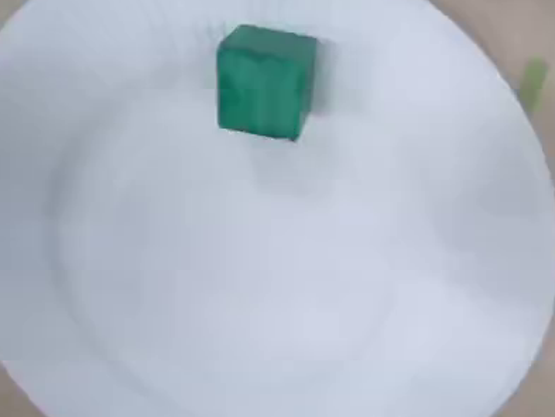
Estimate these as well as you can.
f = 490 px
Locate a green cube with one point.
264,81
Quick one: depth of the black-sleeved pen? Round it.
I can't find the black-sleeved pen in this picture.
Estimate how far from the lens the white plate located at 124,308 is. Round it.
about 17 cm
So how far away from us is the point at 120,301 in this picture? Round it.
about 17 cm
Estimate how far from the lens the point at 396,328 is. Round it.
about 16 cm
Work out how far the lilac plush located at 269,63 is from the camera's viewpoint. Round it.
I can't answer that: there isn't a lilac plush in the photo.
